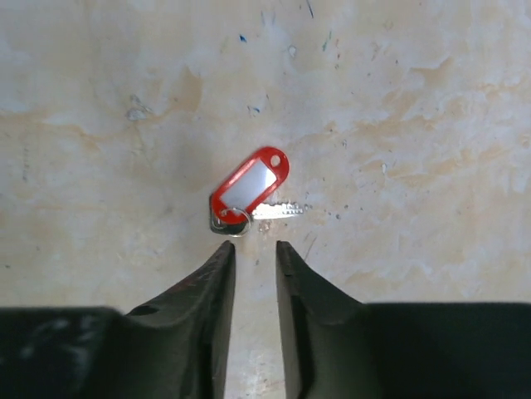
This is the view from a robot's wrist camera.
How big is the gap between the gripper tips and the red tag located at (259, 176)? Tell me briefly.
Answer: The red tag located at (259, 176) sits 4.3 centimeters from the gripper's fingertips.
